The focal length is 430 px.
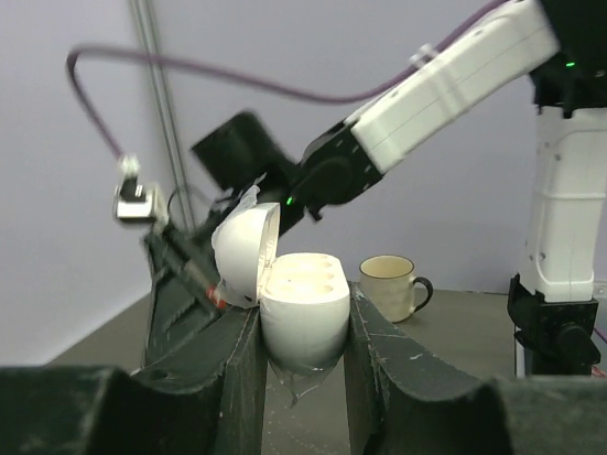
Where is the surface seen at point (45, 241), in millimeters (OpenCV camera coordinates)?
(-446, 25, 737)

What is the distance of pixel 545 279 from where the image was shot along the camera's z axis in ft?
1.420

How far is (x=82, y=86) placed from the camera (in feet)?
2.599

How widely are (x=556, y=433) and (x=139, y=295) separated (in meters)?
0.983

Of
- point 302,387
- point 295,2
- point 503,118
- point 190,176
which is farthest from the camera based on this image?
point 190,176

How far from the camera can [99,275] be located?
0.839m

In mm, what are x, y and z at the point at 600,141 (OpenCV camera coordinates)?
(263, -76, 379)

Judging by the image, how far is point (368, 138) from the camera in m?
0.377

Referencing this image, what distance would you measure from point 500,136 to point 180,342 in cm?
62.6

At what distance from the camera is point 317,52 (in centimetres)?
80.6

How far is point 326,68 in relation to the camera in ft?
2.659

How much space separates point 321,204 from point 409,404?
32.4cm

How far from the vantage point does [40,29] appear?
0.717 metres

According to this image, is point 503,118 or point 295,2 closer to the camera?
point 503,118

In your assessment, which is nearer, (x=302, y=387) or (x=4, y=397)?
(x=4, y=397)

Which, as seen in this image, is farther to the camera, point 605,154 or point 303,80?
point 303,80

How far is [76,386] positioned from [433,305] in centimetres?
75.7

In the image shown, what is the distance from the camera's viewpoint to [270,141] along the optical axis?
0.399 meters

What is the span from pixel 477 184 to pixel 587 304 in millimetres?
378

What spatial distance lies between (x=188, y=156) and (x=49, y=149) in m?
0.321

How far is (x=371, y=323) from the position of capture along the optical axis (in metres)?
0.107

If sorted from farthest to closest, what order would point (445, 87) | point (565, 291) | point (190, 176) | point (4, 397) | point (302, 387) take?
point (190, 176), point (565, 291), point (445, 87), point (302, 387), point (4, 397)

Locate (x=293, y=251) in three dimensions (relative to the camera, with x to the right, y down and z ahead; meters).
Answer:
(-0.023, 0.055, 0.977)
